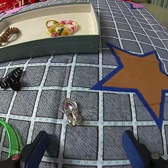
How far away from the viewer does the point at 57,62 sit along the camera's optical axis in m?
0.178

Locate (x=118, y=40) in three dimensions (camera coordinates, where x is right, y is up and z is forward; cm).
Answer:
(6.7, 8.6, 21.6)

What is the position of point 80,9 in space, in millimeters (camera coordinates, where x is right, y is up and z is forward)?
(-10, 217, 302)

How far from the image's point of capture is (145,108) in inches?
5.19

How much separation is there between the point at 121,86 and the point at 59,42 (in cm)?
10.8

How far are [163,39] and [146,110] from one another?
0.227m

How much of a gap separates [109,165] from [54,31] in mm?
227

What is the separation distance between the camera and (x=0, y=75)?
170mm

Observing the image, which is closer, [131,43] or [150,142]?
[150,142]

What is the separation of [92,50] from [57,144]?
14.1 cm

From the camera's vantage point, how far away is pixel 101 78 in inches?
6.27

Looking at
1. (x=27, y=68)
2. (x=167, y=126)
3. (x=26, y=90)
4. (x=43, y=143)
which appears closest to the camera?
(x=43, y=143)

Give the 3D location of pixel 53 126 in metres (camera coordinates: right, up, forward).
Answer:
(-0.033, -0.045, 0.120)

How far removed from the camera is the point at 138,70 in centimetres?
16.9

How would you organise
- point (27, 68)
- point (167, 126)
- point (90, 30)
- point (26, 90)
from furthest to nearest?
point (90, 30)
point (27, 68)
point (26, 90)
point (167, 126)

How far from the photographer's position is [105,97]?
0.142 metres

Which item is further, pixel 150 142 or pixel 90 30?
pixel 90 30

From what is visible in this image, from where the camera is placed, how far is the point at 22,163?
57mm

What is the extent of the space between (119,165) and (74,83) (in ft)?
0.361

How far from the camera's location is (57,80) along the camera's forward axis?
0.514 ft

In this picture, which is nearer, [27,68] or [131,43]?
[27,68]

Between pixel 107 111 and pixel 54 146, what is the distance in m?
0.069

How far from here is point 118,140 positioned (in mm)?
110
